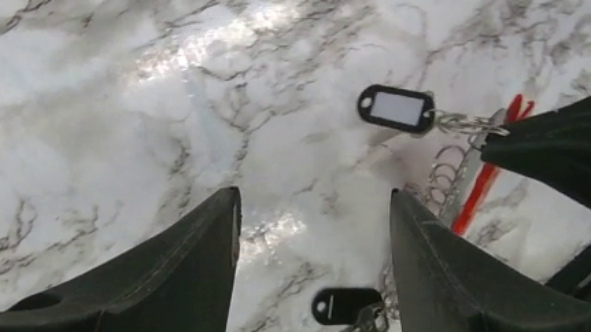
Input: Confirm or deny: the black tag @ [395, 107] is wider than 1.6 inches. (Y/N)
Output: N
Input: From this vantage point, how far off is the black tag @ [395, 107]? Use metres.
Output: Approximately 0.292 metres.
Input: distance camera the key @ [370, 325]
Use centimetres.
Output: Estimated at 33.4 centimetres.
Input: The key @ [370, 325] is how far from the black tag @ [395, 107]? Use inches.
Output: Somewhere around 5.5 inches.
